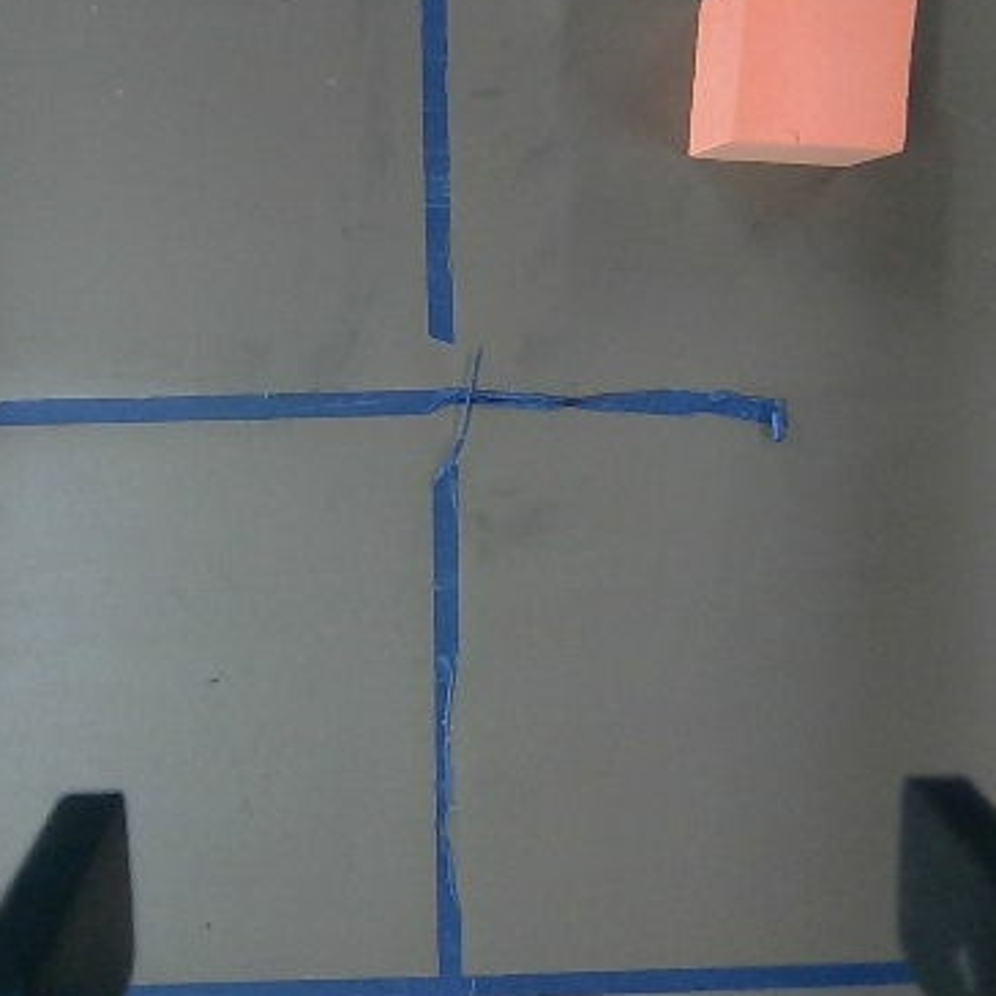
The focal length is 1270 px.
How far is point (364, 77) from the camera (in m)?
0.489
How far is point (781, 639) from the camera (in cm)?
50.6
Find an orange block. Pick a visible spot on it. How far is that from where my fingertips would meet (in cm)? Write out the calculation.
Where the fingertips would meet: pixel (506, 815), depth ≈ 16.0 cm
Orange block: pixel (803, 47), depth ≈ 42.9 cm
Forward = object depth − fingertip depth = 42.9 − 16.0 = 26.9 cm
Right of the fingertips ≈ 12.1 cm
Down from the fingertips ≈ -16.3 cm
Straight-line distance = √(forward² + right² + down²) = √(26.9² + 12.1² + (-16.3)²) = 33.7 cm
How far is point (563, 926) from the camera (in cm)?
51.2
